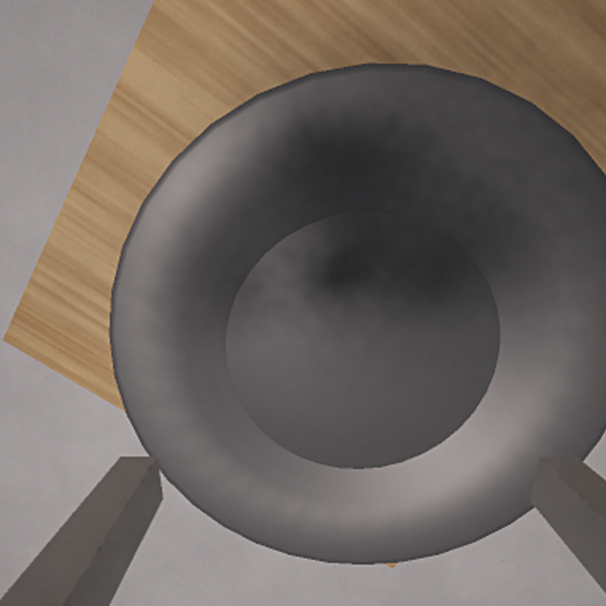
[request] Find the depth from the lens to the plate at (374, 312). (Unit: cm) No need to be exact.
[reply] 19 centimeters.
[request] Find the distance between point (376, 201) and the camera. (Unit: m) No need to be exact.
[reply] 0.18 meters.
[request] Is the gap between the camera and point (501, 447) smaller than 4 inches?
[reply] No.
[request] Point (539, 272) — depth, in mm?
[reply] 176 millimeters.
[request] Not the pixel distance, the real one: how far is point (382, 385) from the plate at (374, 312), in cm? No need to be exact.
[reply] 4 centimeters.
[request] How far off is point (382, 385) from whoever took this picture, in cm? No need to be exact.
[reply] 20 centimeters.
